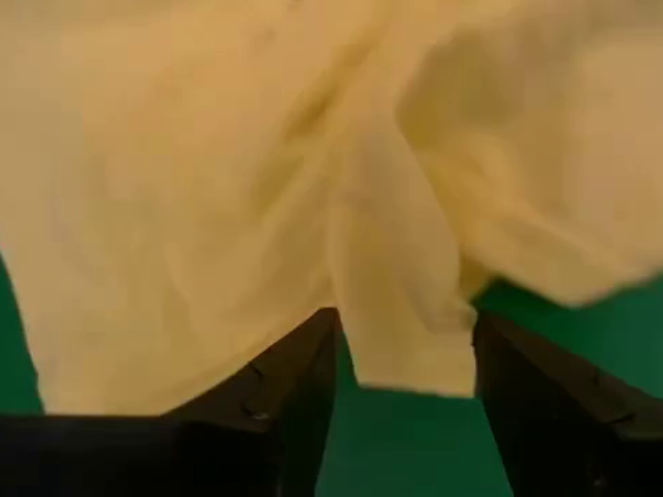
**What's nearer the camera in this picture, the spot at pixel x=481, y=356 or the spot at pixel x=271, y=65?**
The spot at pixel x=481, y=356.

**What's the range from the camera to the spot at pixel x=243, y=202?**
Around 0.129 m.

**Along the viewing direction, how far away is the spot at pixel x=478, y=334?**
Around 0.096 m.

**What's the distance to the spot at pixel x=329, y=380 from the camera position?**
Around 0.089 m.

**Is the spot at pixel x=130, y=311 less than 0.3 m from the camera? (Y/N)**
Y.

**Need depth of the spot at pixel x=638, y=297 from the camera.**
Around 0.124 m.

